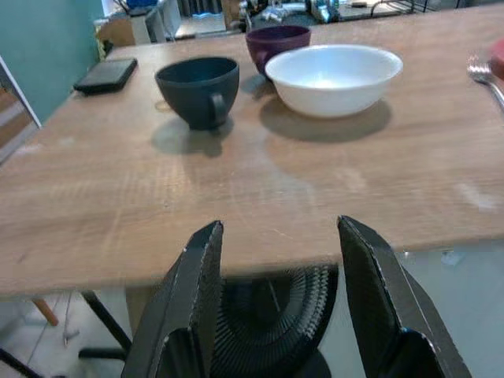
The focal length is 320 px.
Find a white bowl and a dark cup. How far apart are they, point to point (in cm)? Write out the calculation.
White bowl: at (331, 80), depth: about 43.2 cm
Dark cup: at (201, 109), depth: about 34.6 cm
Difference in the image plane: about 17.3 cm
Depth difference = 43.2 - 34.6 = 8.6 cm
Distance = sqrt(difference in the image plane^2 + depth difference^2) = sqrt(17.3^2 + 8.6^2) = 19.3 cm
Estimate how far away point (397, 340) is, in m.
0.067
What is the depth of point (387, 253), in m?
0.081
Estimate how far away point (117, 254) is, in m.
0.246
